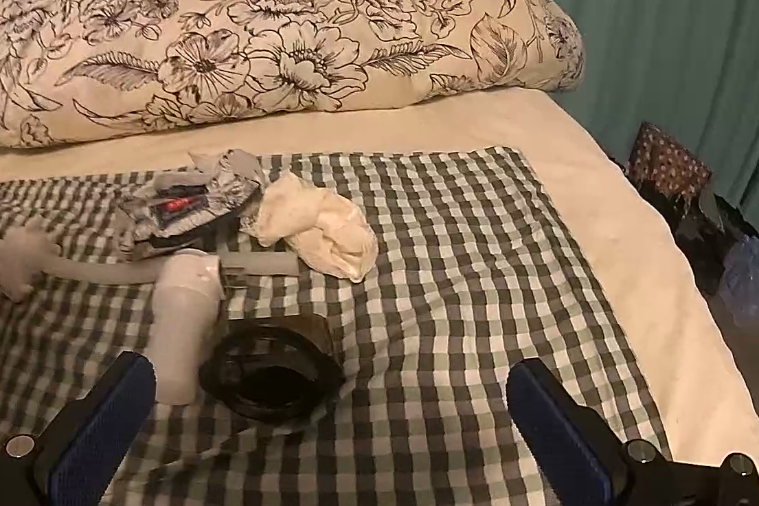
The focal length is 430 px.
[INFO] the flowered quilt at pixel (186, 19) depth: 17 inches.
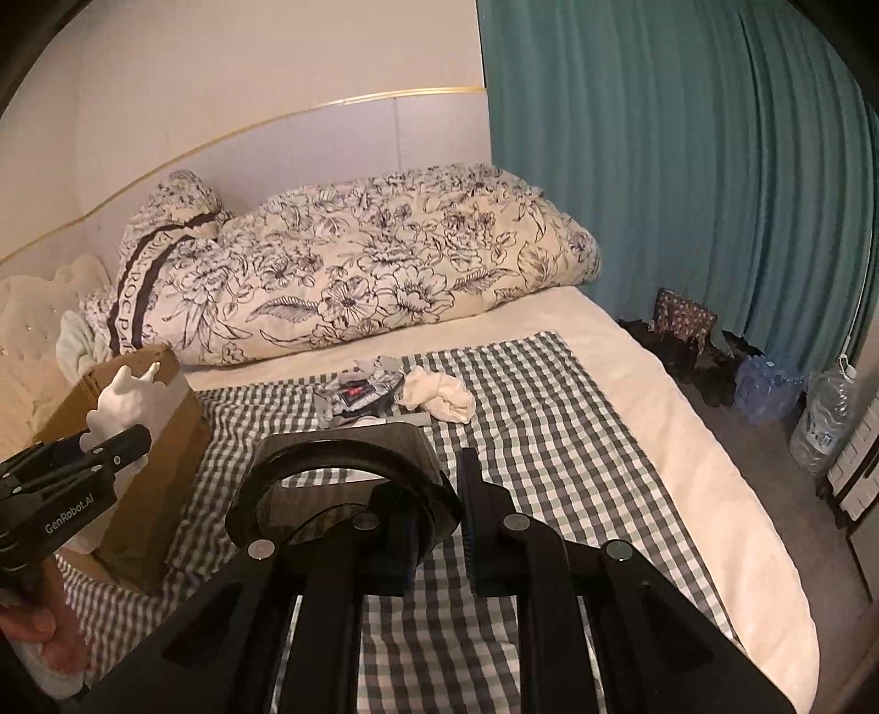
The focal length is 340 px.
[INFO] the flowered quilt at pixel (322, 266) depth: 23 inches.
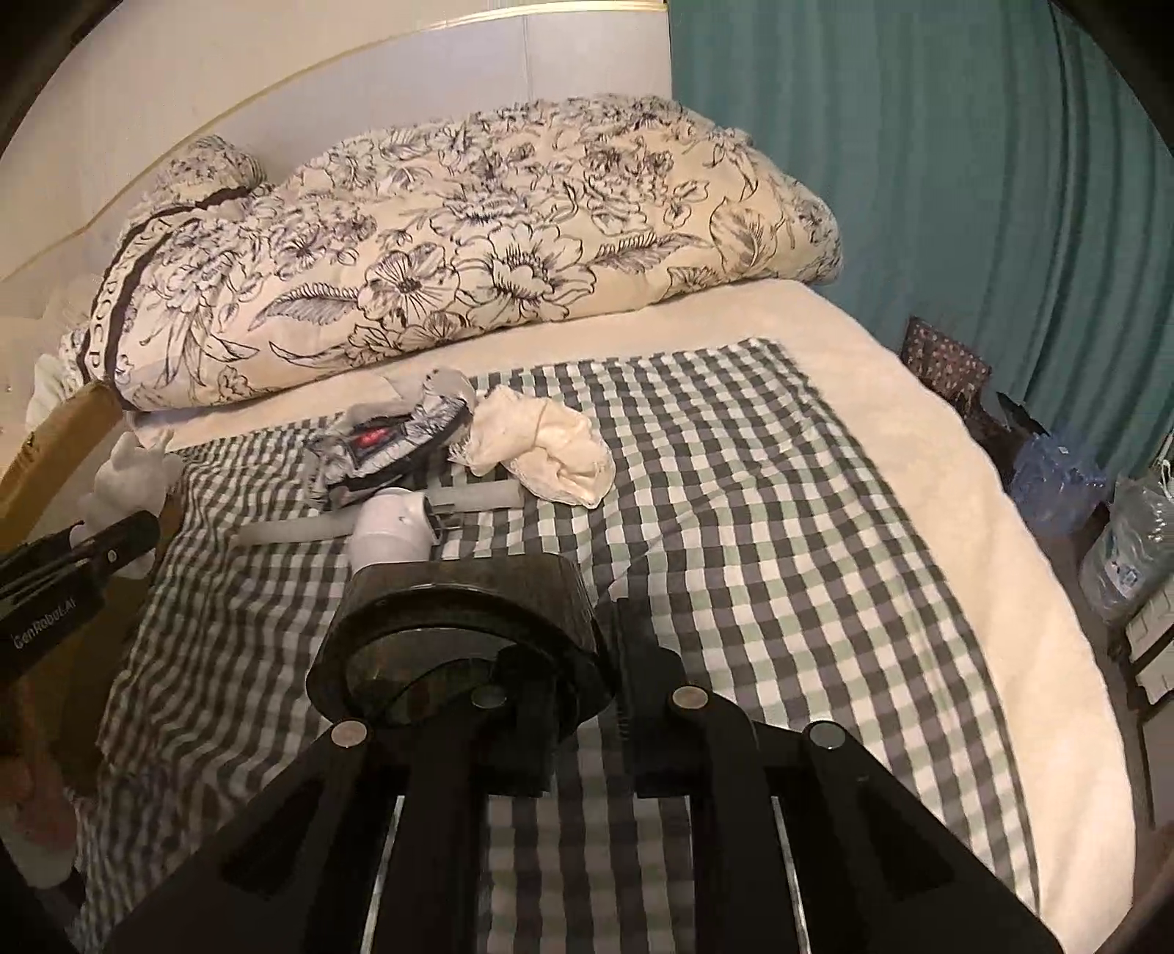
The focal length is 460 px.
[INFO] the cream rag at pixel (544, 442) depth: 10 inches.
